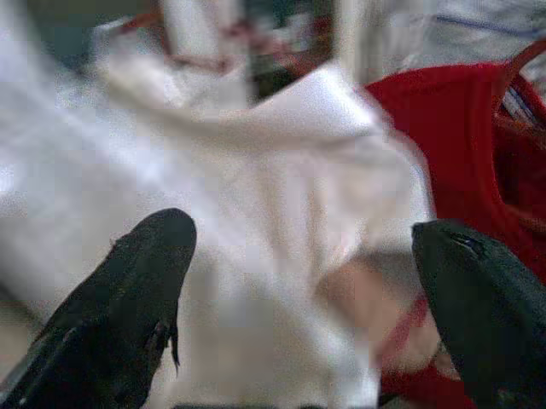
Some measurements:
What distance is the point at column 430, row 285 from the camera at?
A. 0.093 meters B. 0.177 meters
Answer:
A
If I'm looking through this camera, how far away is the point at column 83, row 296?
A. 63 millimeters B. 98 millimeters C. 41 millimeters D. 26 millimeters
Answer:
A
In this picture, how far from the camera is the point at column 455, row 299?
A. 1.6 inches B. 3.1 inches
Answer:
B
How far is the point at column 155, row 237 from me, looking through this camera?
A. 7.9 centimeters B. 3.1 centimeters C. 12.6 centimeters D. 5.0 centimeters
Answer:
A
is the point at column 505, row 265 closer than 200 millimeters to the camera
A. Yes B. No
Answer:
A
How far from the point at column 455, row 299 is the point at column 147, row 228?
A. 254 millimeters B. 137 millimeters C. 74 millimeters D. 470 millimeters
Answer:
C
